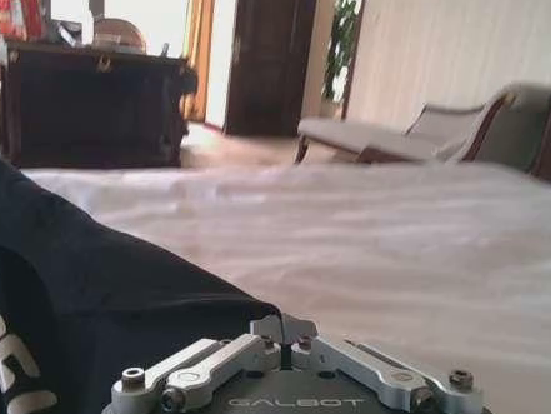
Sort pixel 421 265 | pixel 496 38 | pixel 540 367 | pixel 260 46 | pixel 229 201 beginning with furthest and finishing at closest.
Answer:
1. pixel 260 46
2. pixel 496 38
3. pixel 229 201
4. pixel 421 265
5. pixel 540 367

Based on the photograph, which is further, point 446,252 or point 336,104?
point 336,104

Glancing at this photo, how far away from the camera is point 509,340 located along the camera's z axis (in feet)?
1.74

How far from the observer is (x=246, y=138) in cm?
500.6

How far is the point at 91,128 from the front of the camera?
3153 millimetres

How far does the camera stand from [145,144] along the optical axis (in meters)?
3.48

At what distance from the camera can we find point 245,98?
16.107 ft

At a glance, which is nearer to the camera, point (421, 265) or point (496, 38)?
point (421, 265)

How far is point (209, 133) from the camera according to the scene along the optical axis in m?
5.03

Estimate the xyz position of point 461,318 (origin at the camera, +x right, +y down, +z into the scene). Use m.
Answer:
(0.214, 0.128, 0.569)

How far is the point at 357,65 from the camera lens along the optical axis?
449.3 centimetres

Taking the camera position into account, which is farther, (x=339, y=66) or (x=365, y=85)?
(x=339, y=66)

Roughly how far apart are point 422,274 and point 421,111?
3481 millimetres

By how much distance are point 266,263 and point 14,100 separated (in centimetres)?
268.0

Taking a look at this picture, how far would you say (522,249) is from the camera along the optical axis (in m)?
0.83

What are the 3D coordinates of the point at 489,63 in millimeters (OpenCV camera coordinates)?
(1501, -1011, 3513)

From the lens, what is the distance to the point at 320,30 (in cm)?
515.8

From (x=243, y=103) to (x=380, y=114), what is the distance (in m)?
1.39

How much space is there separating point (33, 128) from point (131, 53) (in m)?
0.77

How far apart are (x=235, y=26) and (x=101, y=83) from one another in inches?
76.06

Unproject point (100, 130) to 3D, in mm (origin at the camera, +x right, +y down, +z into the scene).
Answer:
(-1157, -504, 3202)

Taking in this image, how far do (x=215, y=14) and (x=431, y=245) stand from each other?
4676 millimetres

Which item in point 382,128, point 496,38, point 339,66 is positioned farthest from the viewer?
point 339,66
